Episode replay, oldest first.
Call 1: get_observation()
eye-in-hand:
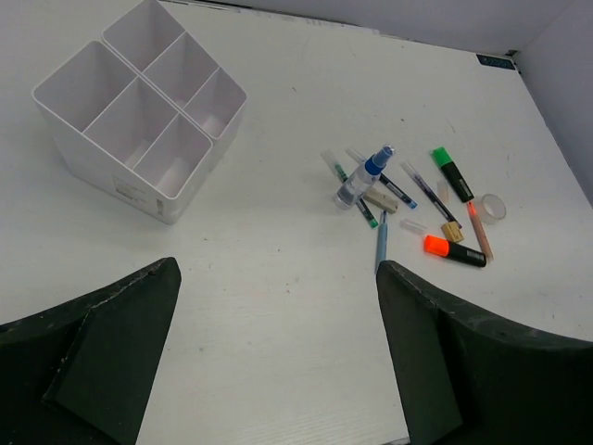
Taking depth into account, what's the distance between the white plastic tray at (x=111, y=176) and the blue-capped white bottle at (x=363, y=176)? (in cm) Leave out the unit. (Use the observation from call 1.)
29.9

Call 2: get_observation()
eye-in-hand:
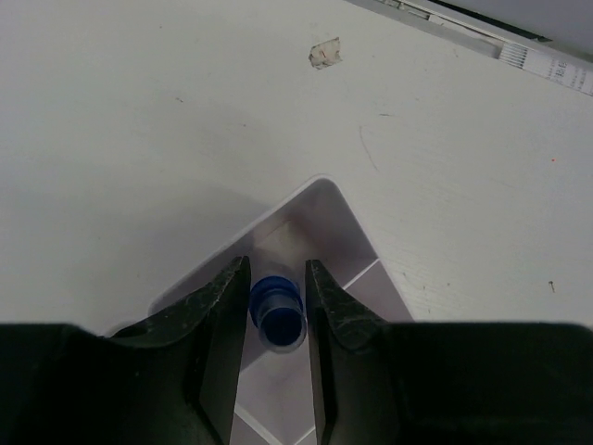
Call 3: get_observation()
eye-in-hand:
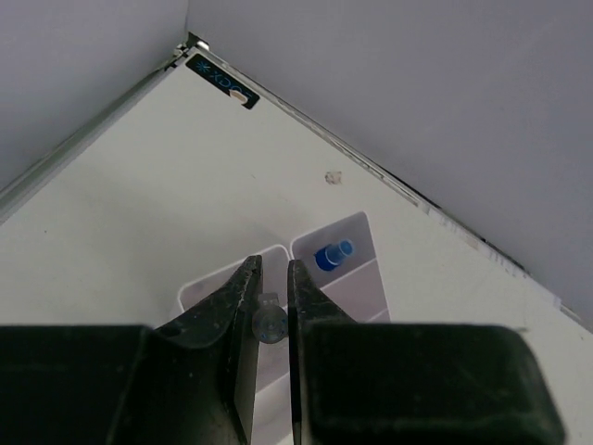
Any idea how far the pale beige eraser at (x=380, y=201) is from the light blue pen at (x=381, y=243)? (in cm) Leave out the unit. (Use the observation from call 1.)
6.7

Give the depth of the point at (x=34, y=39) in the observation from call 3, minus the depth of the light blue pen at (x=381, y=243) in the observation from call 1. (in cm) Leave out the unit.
-21.5

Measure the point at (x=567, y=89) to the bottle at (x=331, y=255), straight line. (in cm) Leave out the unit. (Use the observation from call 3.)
32.4

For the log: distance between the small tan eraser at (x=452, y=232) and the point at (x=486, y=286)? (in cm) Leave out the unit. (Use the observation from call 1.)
9.8

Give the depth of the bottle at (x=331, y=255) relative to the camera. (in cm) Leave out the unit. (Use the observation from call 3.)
33.8

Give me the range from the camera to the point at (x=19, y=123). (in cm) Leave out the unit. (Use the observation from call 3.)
35.7

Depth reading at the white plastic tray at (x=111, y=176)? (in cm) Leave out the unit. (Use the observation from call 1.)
39.4

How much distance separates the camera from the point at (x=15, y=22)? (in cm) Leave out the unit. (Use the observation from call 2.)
28.0

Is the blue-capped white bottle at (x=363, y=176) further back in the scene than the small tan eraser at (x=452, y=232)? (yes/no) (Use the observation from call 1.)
no

